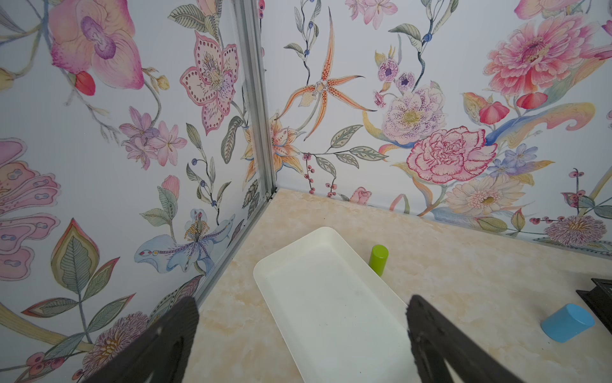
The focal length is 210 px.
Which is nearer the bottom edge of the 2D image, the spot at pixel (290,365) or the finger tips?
the spot at pixel (290,365)
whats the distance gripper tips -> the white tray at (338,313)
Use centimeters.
32.3
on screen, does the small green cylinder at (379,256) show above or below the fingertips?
above
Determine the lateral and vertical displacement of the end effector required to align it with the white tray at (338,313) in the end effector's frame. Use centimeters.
6.2 right, 26.3 down
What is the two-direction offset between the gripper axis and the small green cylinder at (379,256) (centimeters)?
14.0 right, 19.5 down
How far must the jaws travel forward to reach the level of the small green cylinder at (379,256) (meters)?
0.234
